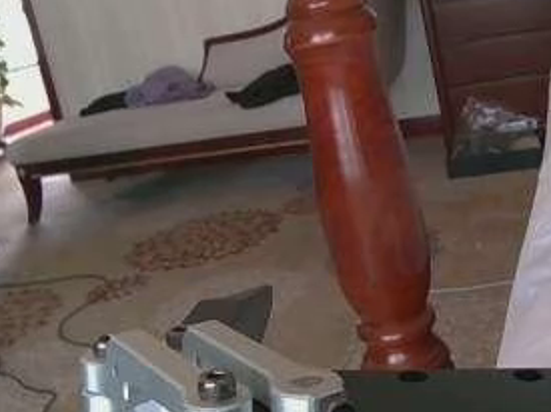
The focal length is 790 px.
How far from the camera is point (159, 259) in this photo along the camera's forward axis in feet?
9.553

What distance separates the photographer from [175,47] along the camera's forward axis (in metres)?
4.113

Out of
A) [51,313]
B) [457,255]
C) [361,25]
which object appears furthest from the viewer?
[51,313]

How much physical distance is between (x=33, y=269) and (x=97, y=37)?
5.183 feet

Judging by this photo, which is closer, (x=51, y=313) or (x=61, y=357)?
(x=61, y=357)

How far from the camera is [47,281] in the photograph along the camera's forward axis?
2953mm

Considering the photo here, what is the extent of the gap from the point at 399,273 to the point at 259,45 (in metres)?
3.143

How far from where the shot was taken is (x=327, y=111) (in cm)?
71.1

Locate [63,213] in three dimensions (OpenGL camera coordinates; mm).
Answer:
(-944, -19, -3835)

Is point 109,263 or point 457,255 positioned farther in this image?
point 109,263

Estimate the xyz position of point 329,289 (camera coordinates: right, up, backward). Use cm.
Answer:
(16.2, -23.4, -230.5)

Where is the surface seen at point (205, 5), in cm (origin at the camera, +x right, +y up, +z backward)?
(-34.3, 101.1, -398.3)

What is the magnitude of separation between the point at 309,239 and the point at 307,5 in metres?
2.067

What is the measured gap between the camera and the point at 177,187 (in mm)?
3845

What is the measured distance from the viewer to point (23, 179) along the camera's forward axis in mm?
3777

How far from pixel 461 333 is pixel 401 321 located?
1.158 meters

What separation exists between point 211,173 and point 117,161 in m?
0.523

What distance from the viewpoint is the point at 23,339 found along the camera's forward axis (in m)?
2.473

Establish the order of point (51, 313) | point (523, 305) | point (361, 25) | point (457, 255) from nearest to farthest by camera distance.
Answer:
point (523, 305)
point (361, 25)
point (457, 255)
point (51, 313)

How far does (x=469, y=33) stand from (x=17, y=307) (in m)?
1.928

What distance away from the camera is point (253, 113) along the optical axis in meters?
3.229

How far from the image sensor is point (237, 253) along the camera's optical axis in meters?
2.771
